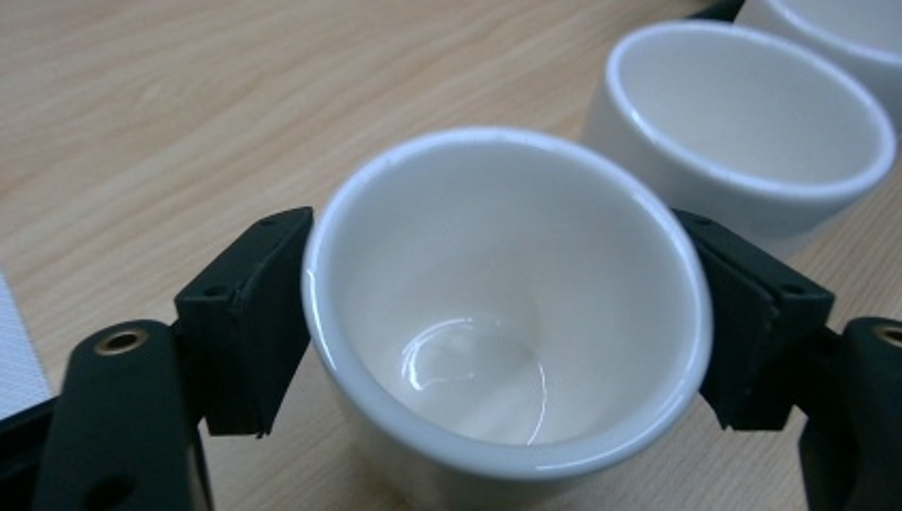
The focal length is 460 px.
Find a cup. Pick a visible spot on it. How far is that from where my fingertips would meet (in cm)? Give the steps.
Where the fingertips would meet: at (471, 235), depth ≈ 10.8 cm
Cup: at (509, 307), depth ≈ 12.5 cm
Forward = object depth − fingertip depth = 12.5 − 10.8 = 1.7 cm
Right of the fingertips ≈ 1.1 cm
Down from the fingertips ≈ 1.9 cm
Distance = √(forward² + right² + down²) = √(1.7² + 1.1² + 1.9²) = 2.8 cm
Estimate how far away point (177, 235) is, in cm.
15.5
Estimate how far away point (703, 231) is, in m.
0.093
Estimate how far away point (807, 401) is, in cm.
7.1
